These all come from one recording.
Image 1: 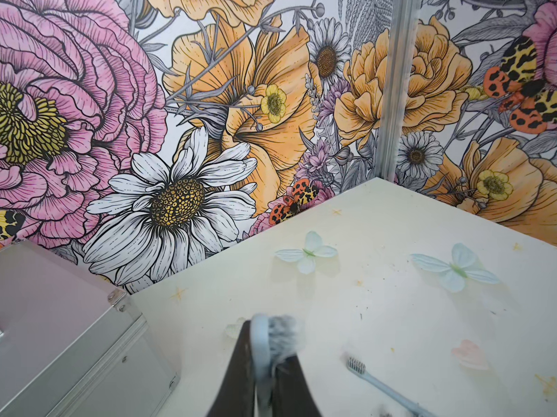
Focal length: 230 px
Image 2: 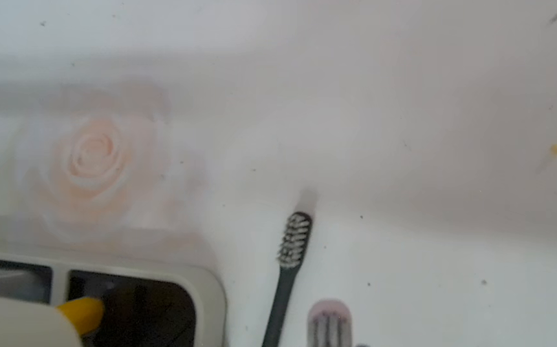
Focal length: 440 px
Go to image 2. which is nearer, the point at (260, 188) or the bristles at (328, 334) the bristles at (328, 334)
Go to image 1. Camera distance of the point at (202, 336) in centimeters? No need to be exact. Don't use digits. thirty-five centimetres
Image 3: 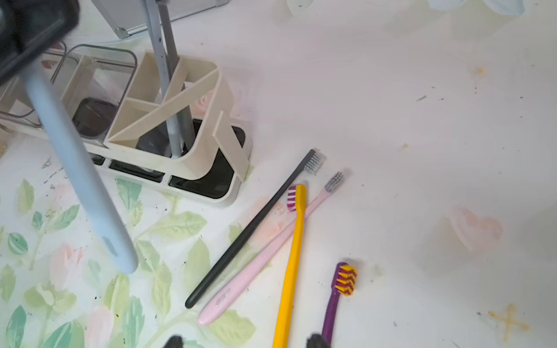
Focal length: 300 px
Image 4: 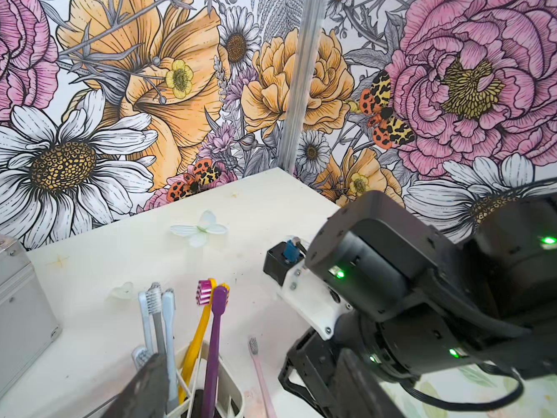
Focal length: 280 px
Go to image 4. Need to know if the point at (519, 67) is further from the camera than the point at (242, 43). no
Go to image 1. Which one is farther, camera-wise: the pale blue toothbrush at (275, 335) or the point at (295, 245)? the point at (295, 245)
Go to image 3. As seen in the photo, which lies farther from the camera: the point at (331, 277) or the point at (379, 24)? the point at (379, 24)
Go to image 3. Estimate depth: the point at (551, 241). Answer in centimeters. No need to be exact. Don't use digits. twenty-seven centimetres
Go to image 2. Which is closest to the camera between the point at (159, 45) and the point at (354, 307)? the point at (354, 307)
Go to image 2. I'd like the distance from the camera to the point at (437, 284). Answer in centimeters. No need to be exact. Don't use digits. seventeen centimetres
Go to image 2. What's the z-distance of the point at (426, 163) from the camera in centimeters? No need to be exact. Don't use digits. eighteen centimetres
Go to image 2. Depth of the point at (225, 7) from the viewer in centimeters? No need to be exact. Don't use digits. twenty-one centimetres
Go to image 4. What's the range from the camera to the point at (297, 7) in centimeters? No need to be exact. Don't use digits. sixty-six centimetres
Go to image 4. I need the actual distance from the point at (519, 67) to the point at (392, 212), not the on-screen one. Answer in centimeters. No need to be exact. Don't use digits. forty-eight centimetres
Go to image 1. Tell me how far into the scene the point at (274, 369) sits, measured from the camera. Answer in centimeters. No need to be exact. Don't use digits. seven centimetres
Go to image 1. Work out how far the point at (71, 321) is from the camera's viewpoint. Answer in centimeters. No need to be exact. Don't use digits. twenty centimetres
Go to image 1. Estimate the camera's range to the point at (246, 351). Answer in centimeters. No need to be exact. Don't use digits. eight centimetres
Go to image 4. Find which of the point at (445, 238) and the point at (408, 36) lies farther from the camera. the point at (408, 36)
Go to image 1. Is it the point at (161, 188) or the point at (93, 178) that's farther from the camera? the point at (161, 188)
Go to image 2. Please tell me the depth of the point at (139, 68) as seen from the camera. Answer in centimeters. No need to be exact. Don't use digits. twenty-three centimetres
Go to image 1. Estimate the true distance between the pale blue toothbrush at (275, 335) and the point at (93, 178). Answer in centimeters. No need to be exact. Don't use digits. thirty-nine centimetres
